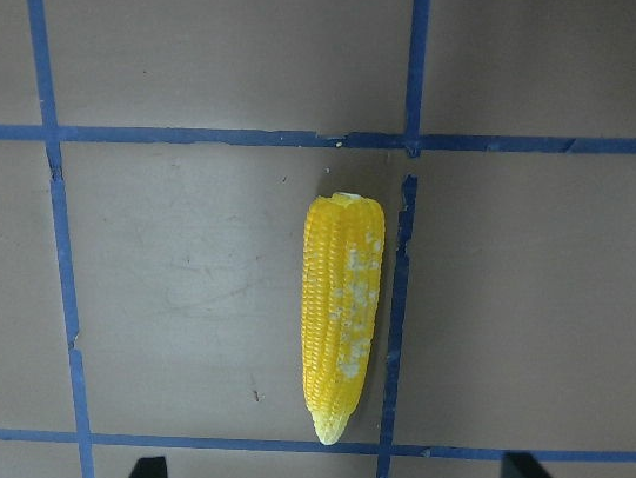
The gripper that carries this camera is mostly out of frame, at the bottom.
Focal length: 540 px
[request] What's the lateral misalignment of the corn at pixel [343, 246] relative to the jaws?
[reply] right by 2.2 centimeters
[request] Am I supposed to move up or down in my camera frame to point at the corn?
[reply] up
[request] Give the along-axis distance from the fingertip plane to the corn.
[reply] 18.2 centimeters
